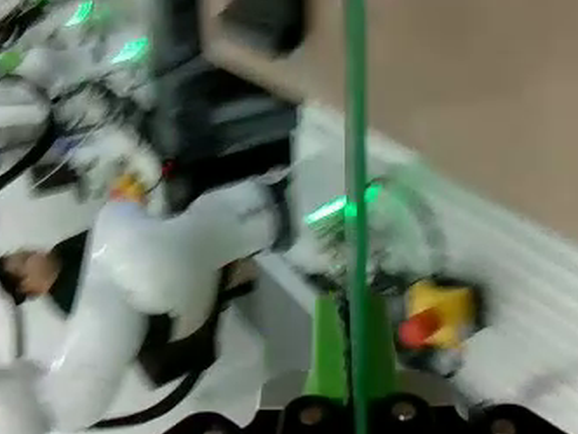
Q: Please estimate how far the spot at (383,176) lies from the spot at (33,281). [m] Round it.
A: 2.0 m.
Q: Please estimate how far the spot at (136,14) lies from the spot at (409,68). [m] Round it.
A: 1.5 m.
Q: Please estimate how far the spot at (267,136) lies from the spot at (477,321). [m] Round it.
A: 1.8 m.
Q: Give the depth of the spot at (136,14) relative to the camera. [m] Round it.
A: 1.9 m.
